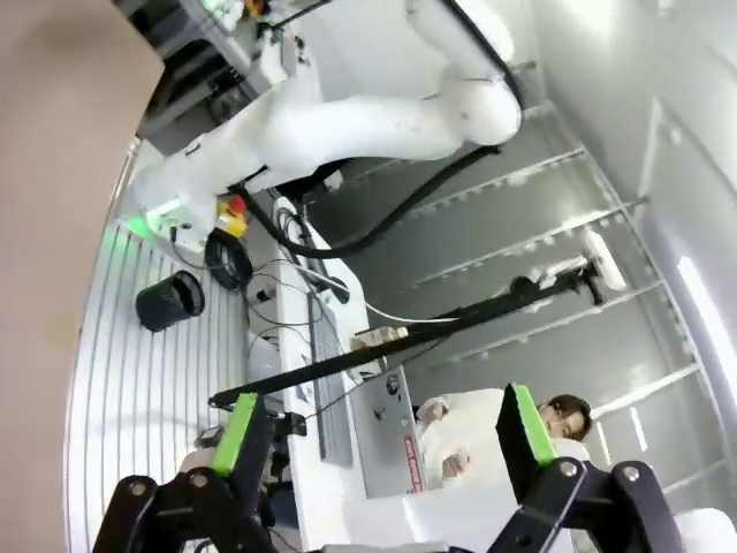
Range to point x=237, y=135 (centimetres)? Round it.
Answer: 67 centimetres
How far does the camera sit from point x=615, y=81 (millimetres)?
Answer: 2047 millimetres
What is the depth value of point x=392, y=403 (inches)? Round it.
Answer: 39 inches
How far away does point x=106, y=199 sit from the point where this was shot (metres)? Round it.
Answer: 0.47 metres
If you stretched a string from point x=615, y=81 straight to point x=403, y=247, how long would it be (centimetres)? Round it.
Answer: 189 centimetres
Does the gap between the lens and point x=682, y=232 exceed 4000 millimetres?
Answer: no
